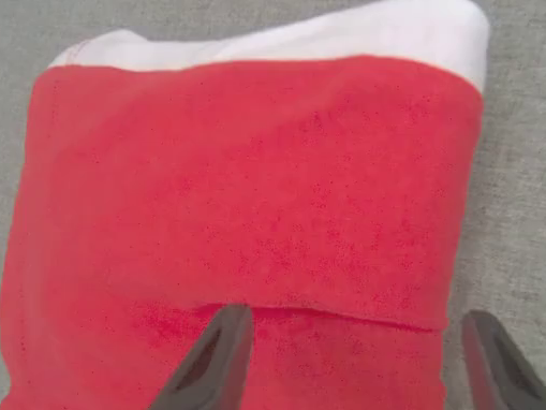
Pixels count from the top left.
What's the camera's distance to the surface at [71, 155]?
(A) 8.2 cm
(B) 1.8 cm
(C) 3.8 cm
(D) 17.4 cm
(D) 17.4 cm
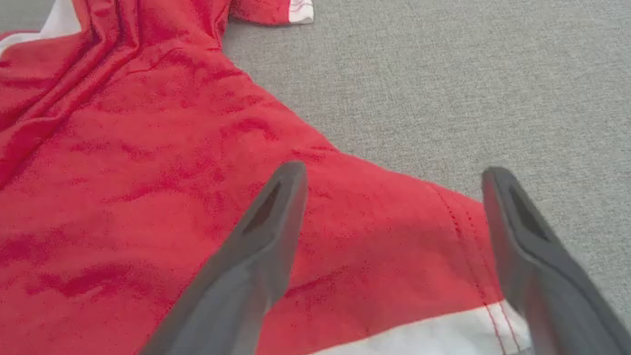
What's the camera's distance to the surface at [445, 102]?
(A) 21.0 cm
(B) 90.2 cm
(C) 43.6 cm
(A) 21.0 cm
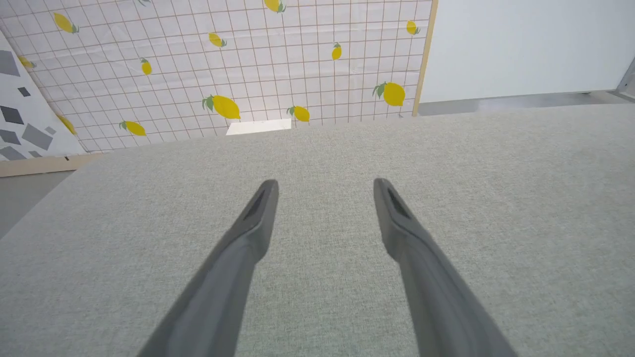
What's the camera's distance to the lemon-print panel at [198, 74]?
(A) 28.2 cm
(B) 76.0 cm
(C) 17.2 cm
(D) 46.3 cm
(B) 76.0 cm
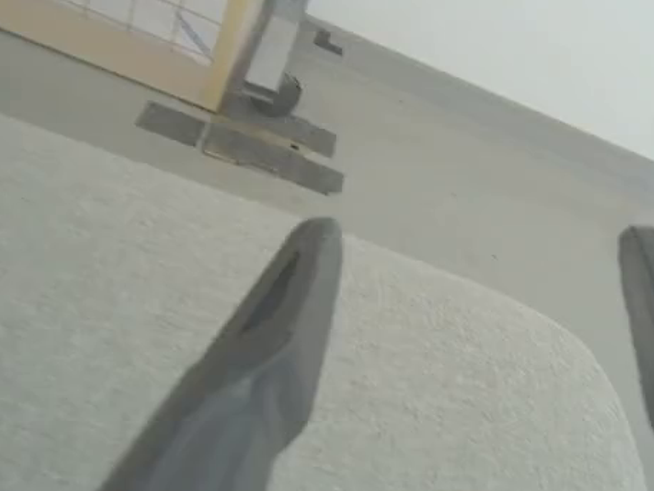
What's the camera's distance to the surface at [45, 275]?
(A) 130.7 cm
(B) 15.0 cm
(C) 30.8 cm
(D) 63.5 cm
(C) 30.8 cm
